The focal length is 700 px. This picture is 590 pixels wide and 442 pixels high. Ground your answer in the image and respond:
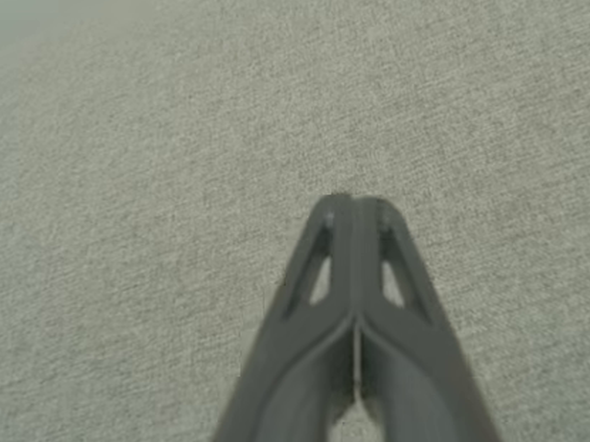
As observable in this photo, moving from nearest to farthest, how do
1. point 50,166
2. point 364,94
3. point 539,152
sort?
point 539,152
point 364,94
point 50,166

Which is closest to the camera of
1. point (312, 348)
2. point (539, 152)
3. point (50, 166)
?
point (312, 348)

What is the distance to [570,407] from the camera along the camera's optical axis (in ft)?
0.496

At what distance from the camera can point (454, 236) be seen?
18.8 cm

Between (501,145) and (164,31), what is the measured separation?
0.696 ft

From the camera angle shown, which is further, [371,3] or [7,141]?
[7,141]

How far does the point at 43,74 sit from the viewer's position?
0.397 meters

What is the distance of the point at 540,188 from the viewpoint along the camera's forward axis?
0.185 meters

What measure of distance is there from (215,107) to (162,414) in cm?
12.7

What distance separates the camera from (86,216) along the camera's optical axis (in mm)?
272

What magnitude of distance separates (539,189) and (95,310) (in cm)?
14.4

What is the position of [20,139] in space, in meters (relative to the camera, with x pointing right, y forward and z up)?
(-0.135, 0.348, 0.040)

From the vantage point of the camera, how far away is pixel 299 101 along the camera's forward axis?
255 millimetres

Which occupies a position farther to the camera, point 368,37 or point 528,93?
point 368,37

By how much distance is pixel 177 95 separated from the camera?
11.76 inches

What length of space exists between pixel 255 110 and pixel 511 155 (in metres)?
0.105

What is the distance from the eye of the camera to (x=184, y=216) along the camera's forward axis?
244 millimetres

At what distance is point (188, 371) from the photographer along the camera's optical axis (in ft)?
0.663

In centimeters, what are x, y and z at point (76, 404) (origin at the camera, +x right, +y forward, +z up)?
(-6.4, 21.5, -5.3)

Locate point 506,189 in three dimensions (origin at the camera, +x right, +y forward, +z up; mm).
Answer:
(57, 189, 9)

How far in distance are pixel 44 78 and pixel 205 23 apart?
10.9cm

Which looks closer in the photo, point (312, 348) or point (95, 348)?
point (312, 348)

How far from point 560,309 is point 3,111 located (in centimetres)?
32.3
